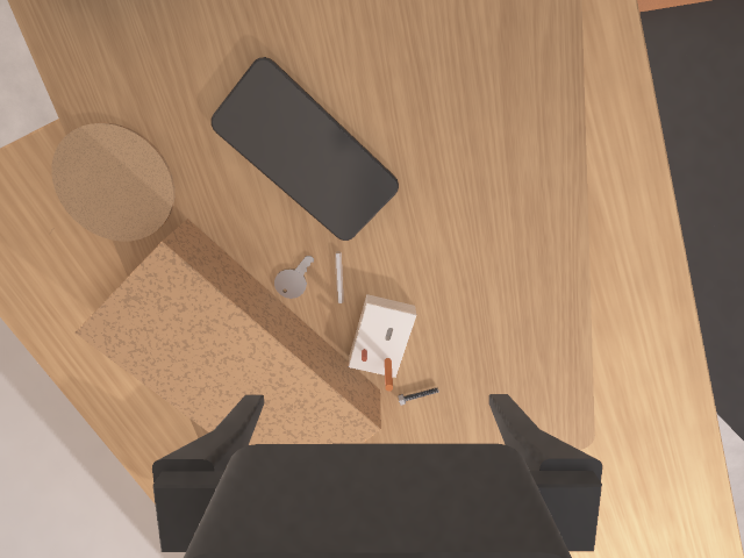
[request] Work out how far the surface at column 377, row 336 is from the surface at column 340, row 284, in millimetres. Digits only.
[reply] 57
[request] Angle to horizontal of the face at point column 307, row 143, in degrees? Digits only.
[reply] 0
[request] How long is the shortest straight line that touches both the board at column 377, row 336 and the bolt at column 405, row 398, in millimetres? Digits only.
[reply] 30
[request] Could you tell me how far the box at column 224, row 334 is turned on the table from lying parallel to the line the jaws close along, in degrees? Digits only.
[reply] 47
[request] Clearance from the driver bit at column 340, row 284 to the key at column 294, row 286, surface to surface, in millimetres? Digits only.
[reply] 19
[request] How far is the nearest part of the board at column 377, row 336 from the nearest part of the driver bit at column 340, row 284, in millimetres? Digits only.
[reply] 18
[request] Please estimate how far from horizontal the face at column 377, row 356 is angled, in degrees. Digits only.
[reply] 0
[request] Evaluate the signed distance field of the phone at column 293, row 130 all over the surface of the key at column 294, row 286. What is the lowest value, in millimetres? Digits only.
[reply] 29
